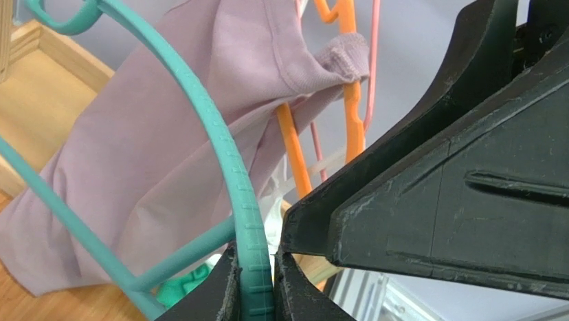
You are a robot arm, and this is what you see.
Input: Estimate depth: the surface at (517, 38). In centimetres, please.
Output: 16.6 centimetres
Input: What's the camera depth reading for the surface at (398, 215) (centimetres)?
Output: 10.2 centimetres
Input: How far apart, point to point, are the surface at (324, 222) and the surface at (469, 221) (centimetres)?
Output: 3.9 centimetres
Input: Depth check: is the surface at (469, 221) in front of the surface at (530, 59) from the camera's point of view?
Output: Yes
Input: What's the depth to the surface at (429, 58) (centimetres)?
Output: 55.2 centimetres
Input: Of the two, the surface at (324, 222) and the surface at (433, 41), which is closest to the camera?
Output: The surface at (324, 222)
